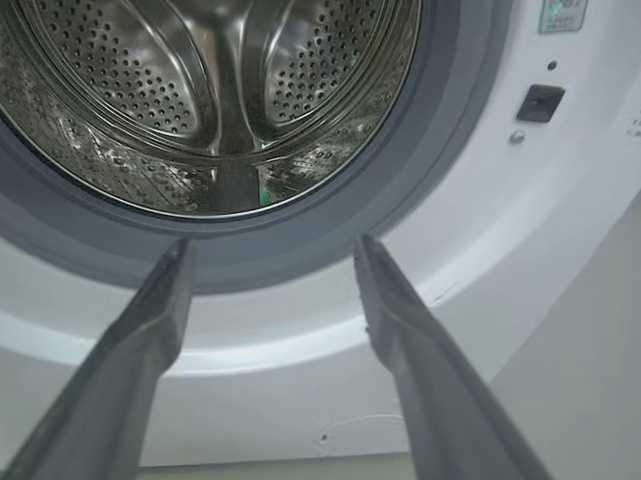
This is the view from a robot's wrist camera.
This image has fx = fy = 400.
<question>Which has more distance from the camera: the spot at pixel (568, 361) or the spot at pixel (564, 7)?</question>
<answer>spot at pixel (568, 361)</answer>
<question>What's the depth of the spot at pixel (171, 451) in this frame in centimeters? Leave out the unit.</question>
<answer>44.3</answer>
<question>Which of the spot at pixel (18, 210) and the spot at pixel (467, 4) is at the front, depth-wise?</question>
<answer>spot at pixel (467, 4)</answer>
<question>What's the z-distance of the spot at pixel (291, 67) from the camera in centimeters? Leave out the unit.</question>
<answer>59.8</answer>
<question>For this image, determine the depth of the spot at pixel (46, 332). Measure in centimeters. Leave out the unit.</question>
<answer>30.5</answer>
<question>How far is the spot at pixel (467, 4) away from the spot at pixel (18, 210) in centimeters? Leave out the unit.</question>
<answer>29.4</answer>
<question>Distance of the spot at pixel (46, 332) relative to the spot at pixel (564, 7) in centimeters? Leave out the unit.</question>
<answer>41.6</answer>
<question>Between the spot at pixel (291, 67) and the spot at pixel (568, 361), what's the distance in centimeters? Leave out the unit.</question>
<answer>70.0</answer>
